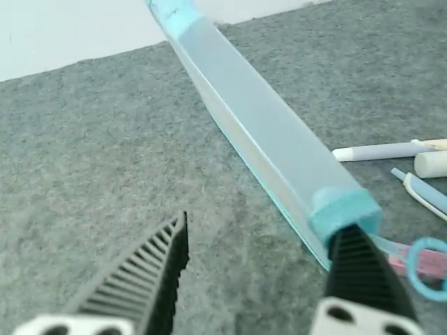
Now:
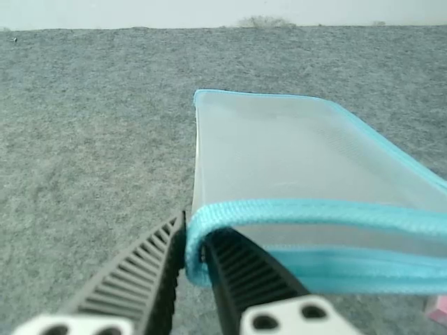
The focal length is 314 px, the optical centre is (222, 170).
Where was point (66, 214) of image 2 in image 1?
[50, 258]
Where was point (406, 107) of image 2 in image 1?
[343, 81]
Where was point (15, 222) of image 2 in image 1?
[5, 276]
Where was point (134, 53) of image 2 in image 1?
[83, 87]
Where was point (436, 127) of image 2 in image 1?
[372, 94]
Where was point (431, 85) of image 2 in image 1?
[363, 54]
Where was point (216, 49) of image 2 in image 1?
[160, 66]
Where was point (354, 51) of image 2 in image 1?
[288, 38]
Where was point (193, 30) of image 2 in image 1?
[135, 51]
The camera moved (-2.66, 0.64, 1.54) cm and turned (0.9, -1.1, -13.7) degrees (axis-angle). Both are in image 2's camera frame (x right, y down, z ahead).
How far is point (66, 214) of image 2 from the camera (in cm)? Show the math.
In image 1: (50, 258)
Lens distortion: small
Without the rotation = (50, 258) rotated by (-0.9, 1.1, 13.7) degrees = (41, 220)
Disparity in x = 41 - 66 = -25 px
Pixels from centre = 41 - 222 = -181 px
Depth = (focal length * move right - pixels from centre * move ahead) / disparity = (314 * (-2.66) - (-181) * 1.54) / (-25) = (-835.24 - (-278.74)) / (-25) = -556.5 / (-25) = 22.3 cm
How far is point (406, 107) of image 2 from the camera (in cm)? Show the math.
In image 1: (343, 81)
Lens distortion: small
Without the rotation = (343, 81) rotated by (-0.9, 1.1, 13.7) degrees = (367, 118)
Disparity in x = 367 - 406 = -39 px
Pixels from centre = 367 - 222 = 145 px
Depth = (focal length * move right - pixels from centre * move ahead) / disparity = (314 * (-2.66) - 145 * 1.54) / (-39) = (-835.24 - 223.3) / (-39) = -1058.54 / (-39) = 27.1 cm
